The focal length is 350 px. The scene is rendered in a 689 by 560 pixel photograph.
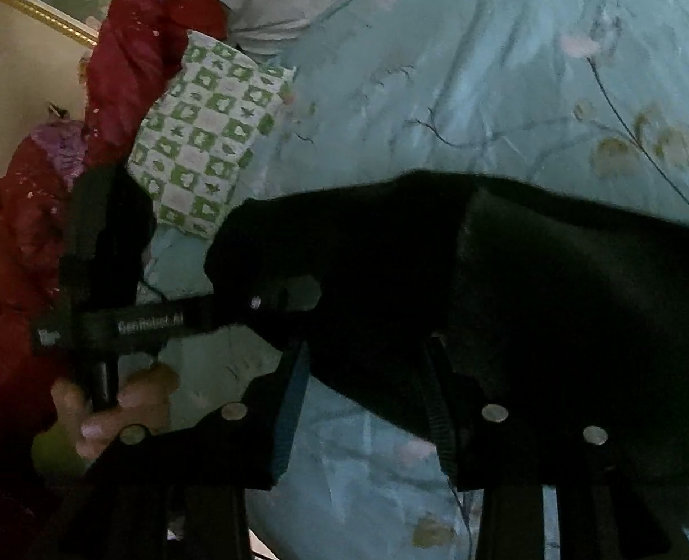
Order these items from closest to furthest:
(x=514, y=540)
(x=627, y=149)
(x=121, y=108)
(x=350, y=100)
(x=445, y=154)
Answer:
1. (x=514, y=540)
2. (x=627, y=149)
3. (x=445, y=154)
4. (x=350, y=100)
5. (x=121, y=108)

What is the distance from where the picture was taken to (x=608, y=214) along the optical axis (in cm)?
13.0

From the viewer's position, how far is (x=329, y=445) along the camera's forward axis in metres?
0.221

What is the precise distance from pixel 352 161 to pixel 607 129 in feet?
0.743

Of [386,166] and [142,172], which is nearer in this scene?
[386,166]

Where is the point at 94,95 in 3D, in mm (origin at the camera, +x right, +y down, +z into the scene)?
(-453, -316, 434)

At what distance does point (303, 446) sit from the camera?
236 millimetres

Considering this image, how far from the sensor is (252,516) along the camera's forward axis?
0.774 feet

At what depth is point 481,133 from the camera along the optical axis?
220 millimetres

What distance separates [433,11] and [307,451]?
432mm

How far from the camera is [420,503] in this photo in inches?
6.41

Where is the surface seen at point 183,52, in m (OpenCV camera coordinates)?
(-0.293, -0.394, 0.472)

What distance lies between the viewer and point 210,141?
0.503m

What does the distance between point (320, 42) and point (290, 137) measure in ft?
0.622

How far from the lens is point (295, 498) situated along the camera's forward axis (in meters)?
0.218

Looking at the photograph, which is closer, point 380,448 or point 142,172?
point 380,448

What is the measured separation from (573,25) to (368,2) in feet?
1.054

